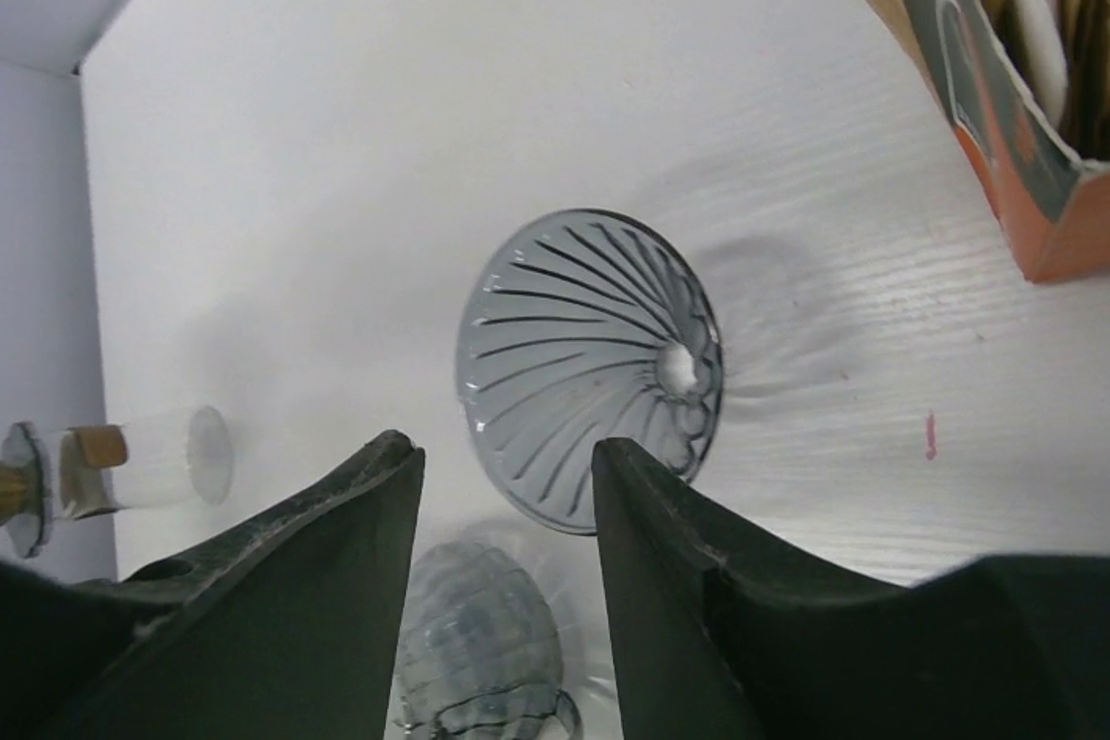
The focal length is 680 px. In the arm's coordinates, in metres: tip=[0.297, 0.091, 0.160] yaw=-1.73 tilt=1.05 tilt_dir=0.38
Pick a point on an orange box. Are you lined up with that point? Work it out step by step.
Orange box: pixel (1087, 214)
Spot straight below the gripper: (773, 398)
Offset right in the image ≈ 0.097 m
Offset up in the image ≈ 0.047 m
Image right, in the arm's axes = (cos(yaw), sin(yaw)) = (cos(-1.73), sin(-1.73)) = (-0.159, -0.987)
Image up, in the arm's axes = (-sin(yaw), cos(yaw)) = (0.987, -0.159)
Move = offset right * image right + offset up * image up = 0.097 * (-0.159, -0.987) + 0.047 * (0.987, -0.159) = (0.031, -0.103) m
New position = tip + move = (0.297, 0.091) + (0.031, -0.103) = (0.328, -0.012) m
Distance to move = sqrt(0.031^2 + (-0.103)^2) = 0.108 m
Lined up (within 0.02 m)? 0.108 >= 0.02, so no
